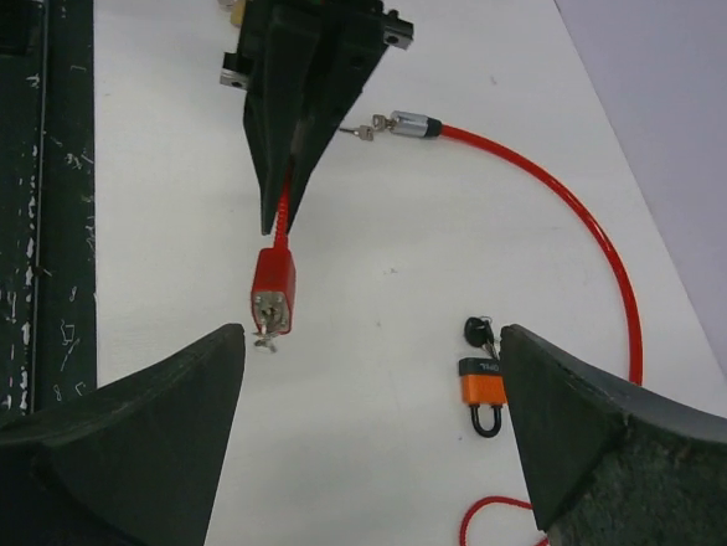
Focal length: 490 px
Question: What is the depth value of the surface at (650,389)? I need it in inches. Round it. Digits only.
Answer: 22

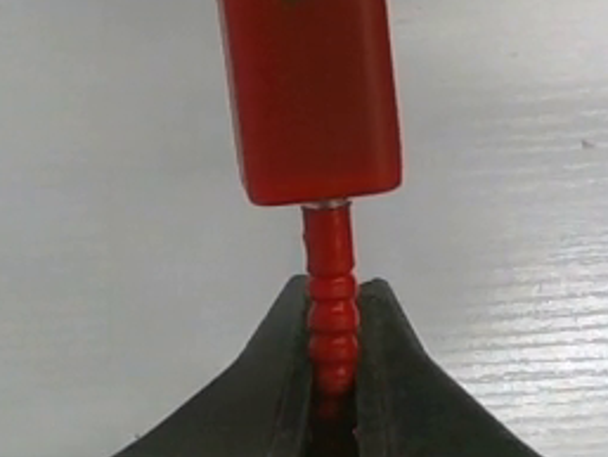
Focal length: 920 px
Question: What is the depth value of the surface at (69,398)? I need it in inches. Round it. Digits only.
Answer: 9

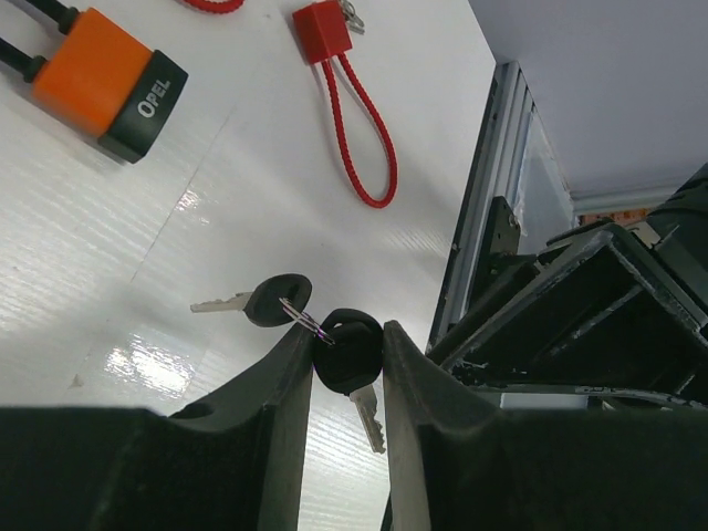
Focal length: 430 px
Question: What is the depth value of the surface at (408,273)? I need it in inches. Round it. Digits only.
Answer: 14

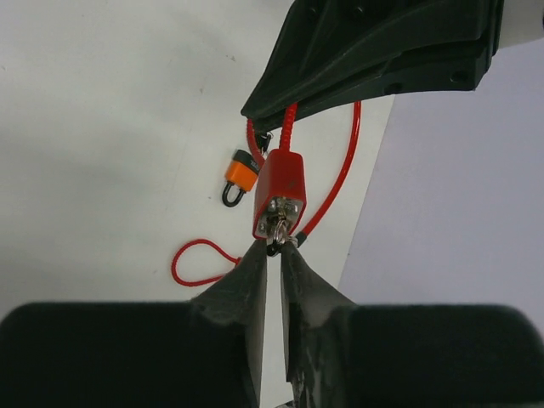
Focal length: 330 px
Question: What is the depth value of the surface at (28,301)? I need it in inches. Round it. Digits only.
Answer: 12

